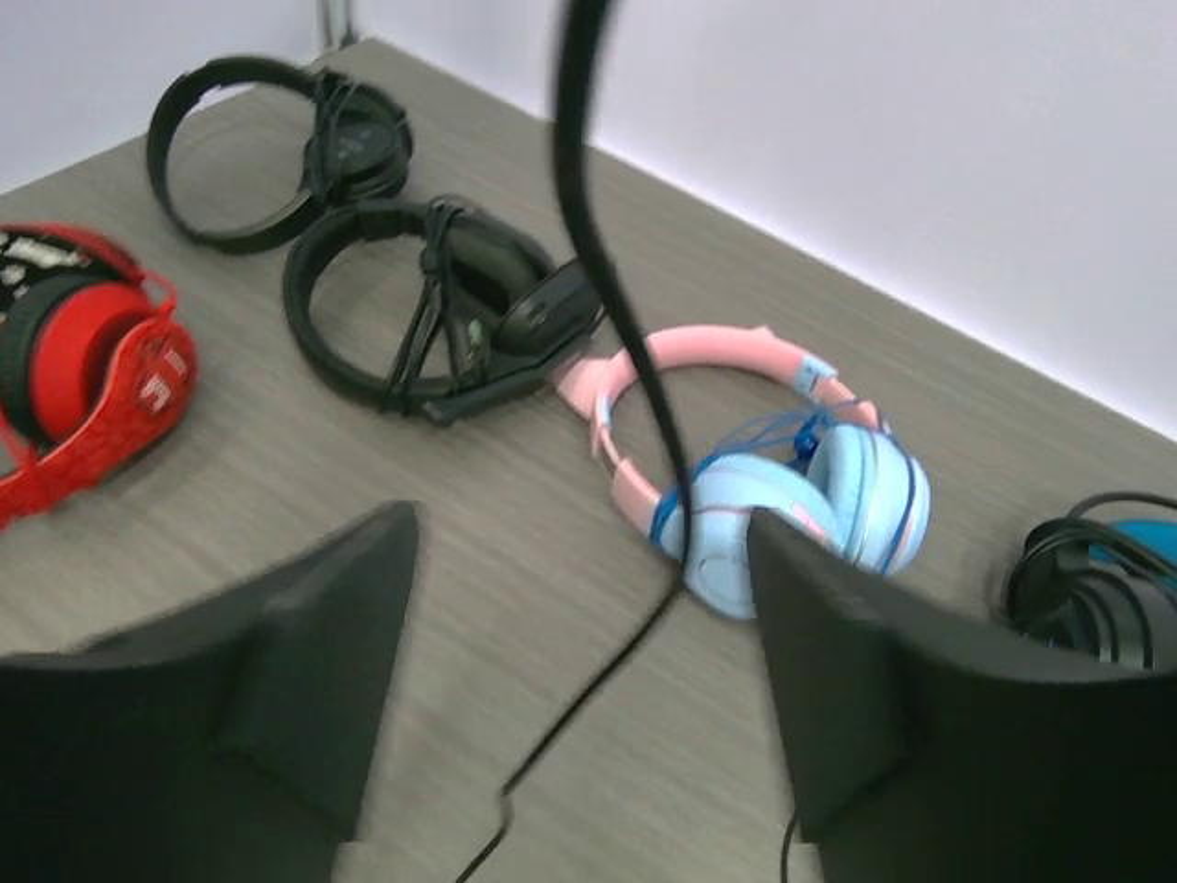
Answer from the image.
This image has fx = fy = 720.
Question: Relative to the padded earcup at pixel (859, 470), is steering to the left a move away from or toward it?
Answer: away from

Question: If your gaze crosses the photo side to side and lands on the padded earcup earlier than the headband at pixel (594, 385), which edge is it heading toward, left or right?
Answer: left

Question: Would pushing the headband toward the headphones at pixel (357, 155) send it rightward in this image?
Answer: no

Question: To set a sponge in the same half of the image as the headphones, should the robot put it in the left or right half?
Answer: left

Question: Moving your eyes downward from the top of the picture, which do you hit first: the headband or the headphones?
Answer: the headphones

